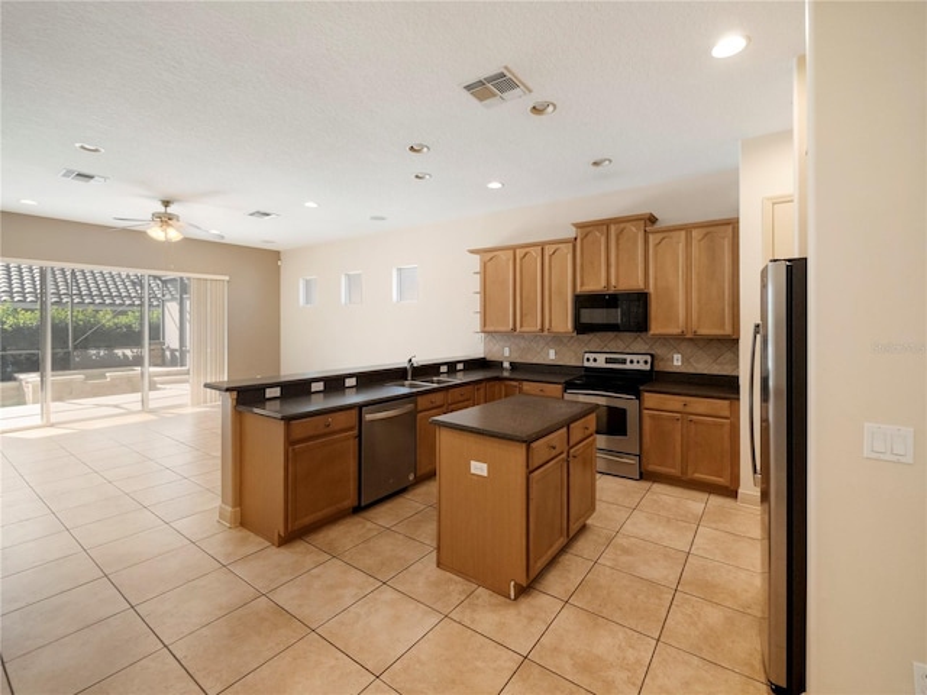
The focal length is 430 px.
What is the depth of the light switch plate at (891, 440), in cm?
133.0
